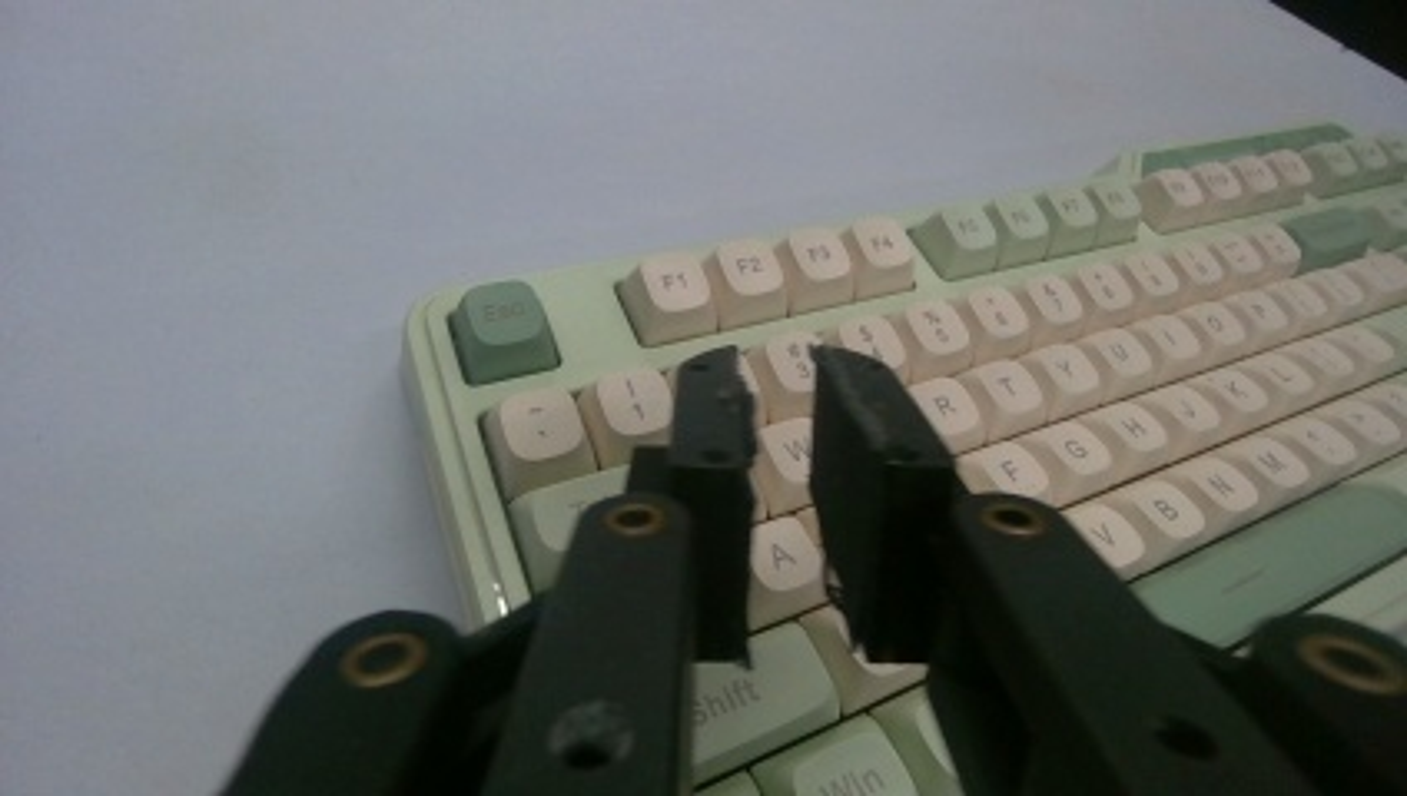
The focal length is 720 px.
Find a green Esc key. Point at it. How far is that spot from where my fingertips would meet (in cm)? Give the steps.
Where the fingertips would meet: at (767, 410), depth ≈ 11.2 cm
Green Esc key: at (502, 330), depth ≈ 14.3 cm
Forward = object depth − fingertip depth = 14.3 − 11.2 = 3.1 cm
Right of the fingertips ≈ -5.0 cm
Down from the fingertips ≈ -1.5 cm
Straight-line distance = √(forward² + right² + down²) = √(3.1² + (-5.0)² + (-1.5)²) = 6.1 cm
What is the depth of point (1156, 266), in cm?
19.8
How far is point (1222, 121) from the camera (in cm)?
35.0
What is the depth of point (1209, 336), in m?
0.188
